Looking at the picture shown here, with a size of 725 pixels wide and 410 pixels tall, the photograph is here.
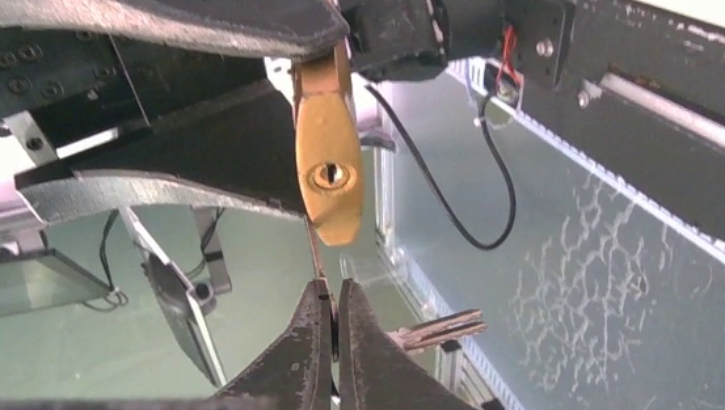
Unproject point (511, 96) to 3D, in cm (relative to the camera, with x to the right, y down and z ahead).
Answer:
(13.9, -10.1, 53.8)

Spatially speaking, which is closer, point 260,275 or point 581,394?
point 581,394

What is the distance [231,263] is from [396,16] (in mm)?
575

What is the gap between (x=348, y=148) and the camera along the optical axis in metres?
0.134

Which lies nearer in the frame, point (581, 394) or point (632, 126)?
point (632, 126)

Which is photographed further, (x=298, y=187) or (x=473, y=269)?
(x=473, y=269)

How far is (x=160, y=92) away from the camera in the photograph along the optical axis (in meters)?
0.203

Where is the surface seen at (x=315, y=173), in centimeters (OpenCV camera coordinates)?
(-1.2, -0.8, 14.2)

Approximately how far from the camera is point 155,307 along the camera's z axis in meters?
0.987

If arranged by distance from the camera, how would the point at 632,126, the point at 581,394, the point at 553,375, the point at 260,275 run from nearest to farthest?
the point at 632,126
the point at 581,394
the point at 553,375
the point at 260,275

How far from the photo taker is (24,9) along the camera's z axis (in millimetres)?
144

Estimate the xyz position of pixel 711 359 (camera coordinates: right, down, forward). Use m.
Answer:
(0.238, 0.106, 0.387)

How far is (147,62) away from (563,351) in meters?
0.493

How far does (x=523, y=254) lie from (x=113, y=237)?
0.612m

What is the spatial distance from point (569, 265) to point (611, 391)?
0.116 metres

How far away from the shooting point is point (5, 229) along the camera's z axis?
2.480 feet

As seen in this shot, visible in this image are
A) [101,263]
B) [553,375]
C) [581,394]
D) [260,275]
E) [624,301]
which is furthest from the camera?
[260,275]

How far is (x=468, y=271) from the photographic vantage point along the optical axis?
71.8 cm

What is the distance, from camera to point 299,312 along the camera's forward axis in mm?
118

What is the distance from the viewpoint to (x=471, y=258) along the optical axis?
0.705 metres

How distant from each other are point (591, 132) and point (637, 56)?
0.236 ft

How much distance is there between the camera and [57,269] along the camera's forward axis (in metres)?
0.724

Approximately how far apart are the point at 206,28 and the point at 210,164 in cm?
6.5
